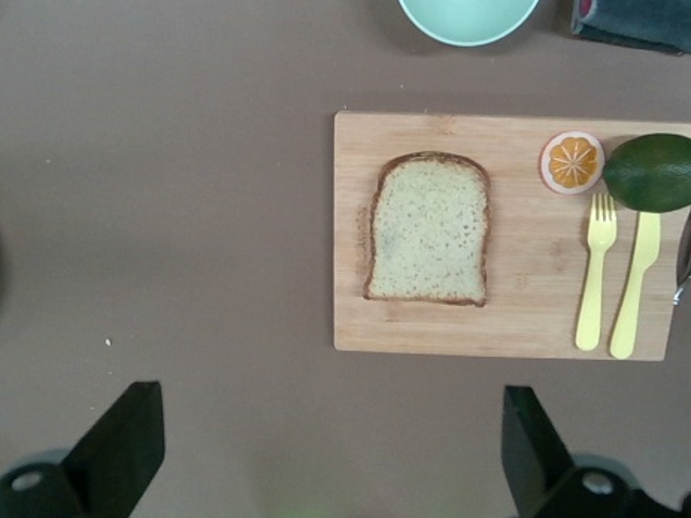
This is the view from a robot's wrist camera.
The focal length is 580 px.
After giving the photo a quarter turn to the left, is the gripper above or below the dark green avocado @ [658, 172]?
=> below
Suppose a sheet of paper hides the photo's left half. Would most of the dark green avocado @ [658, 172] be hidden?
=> no
